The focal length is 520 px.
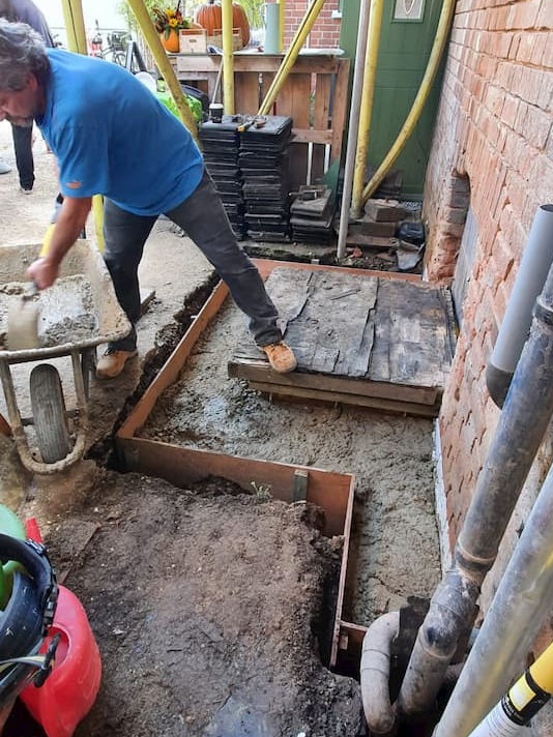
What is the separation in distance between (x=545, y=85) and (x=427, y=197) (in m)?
3.71

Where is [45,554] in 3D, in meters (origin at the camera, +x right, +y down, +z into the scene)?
(-0.63, 0.51, 1.42)

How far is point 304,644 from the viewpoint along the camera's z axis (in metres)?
1.71

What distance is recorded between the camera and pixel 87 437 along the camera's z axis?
2.51 meters

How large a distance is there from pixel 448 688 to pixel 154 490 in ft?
4.58

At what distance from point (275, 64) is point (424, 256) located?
231 centimetres

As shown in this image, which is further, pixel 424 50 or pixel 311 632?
pixel 424 50

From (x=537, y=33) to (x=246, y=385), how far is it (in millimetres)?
2158

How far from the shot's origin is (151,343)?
10.9ft

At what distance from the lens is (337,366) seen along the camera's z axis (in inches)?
111

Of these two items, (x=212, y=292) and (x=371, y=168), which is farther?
(x=371, y=168)

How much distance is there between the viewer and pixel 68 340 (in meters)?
2.44

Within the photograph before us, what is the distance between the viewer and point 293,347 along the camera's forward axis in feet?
9.74

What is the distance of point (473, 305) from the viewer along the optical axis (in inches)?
85.3

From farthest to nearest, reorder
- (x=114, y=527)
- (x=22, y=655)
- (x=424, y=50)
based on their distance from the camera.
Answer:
(x=424, y=50), (x=114, y=527), (x=22, y=655)

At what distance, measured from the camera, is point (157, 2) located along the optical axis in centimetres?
1564

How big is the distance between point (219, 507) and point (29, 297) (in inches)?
53.6

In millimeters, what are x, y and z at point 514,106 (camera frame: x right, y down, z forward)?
(872, -964, 1896)

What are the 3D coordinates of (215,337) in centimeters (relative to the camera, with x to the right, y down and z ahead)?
(-43, -22, 362)

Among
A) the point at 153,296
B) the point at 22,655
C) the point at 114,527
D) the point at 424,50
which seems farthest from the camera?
the point at 424,50

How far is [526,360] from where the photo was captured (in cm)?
88

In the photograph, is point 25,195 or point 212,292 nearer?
point 212,292

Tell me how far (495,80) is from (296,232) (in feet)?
8.34
